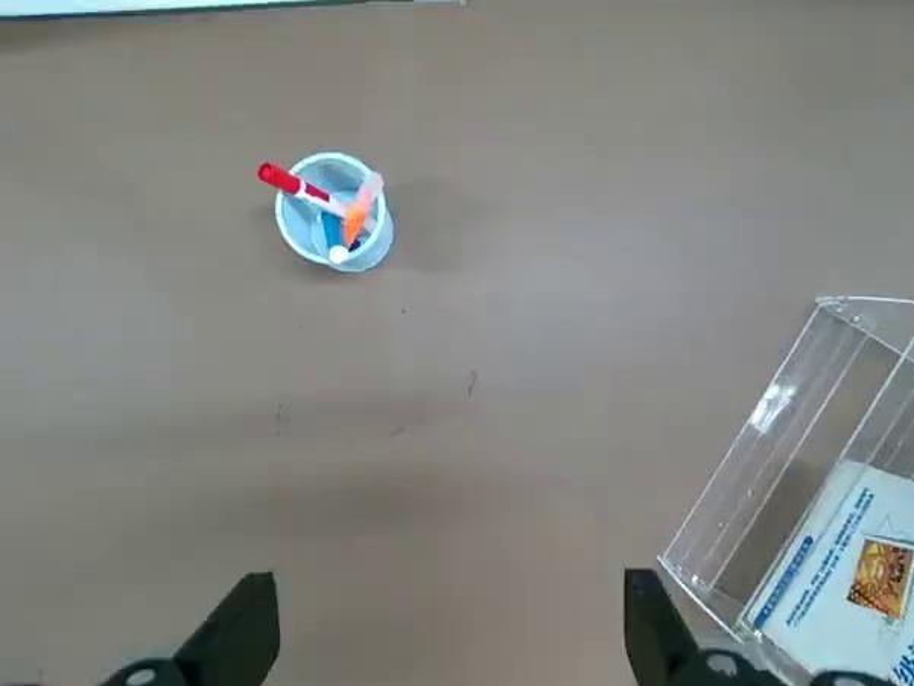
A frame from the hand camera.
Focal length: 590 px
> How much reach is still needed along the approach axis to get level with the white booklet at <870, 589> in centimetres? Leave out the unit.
27.3
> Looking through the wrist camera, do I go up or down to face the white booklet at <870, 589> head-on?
down
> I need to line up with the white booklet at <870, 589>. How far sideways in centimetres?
29.7 right
